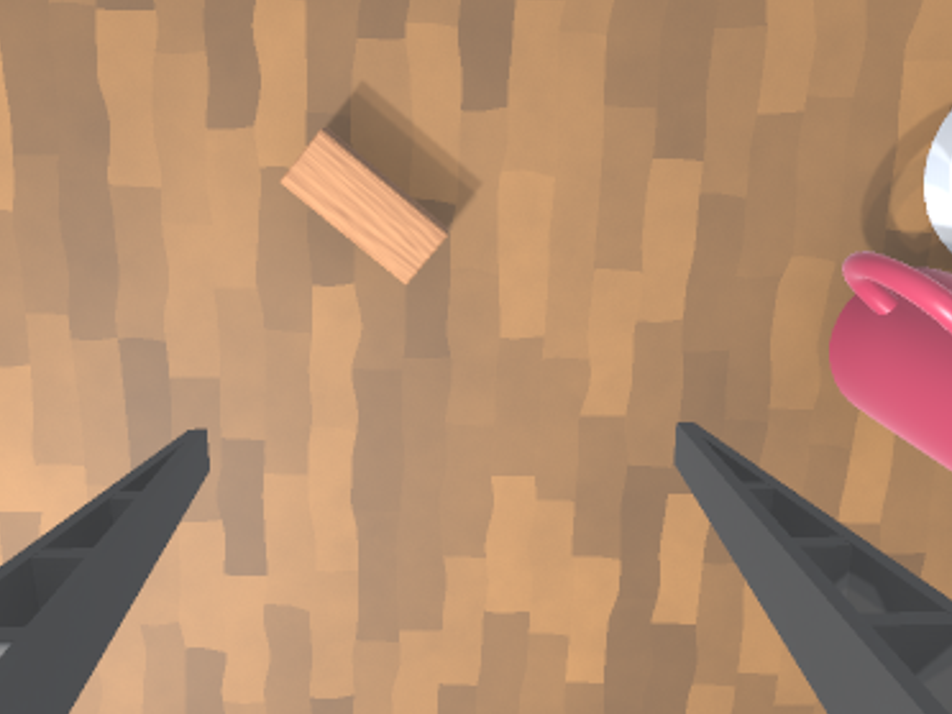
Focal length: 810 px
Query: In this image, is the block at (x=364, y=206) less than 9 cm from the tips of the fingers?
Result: No
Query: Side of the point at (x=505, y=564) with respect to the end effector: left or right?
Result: Right
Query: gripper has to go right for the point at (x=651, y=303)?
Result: Yes
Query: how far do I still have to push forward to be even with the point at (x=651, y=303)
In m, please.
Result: Roughly 0.201 m
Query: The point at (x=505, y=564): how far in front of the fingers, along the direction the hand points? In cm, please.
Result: Roughly 19.9 cm
